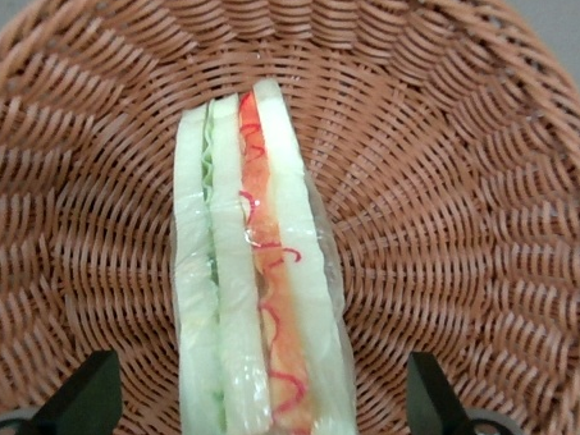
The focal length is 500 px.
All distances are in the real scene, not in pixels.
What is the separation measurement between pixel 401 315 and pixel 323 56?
0.132m

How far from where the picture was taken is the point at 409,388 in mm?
145

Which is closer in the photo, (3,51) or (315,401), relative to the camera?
(315,401)

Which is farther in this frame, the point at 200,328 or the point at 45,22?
the point at 45,22

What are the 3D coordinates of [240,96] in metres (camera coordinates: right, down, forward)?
(-0.019, -0.046, 0.187)

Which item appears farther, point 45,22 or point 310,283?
point 45,22

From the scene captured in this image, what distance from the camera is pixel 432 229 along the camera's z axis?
0.785 feet

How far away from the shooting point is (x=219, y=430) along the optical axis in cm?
13.9

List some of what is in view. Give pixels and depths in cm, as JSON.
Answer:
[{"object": "sandwich", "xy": [256, 273], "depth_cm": 15.3}, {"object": "basket", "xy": [467, 183], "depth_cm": 23.9}]

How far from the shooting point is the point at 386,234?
0.791ft

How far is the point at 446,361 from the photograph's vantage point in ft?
0.829

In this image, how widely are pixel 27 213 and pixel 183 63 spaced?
0.100 m

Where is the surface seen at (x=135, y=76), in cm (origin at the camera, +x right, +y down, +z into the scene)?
(-7.0, -6.5, 22.6)

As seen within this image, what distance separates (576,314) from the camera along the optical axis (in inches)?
8.21

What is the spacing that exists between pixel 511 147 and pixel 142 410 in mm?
220

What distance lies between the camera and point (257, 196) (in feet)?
0.536

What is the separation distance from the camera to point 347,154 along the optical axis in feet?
0.770

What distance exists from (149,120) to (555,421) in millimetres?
226
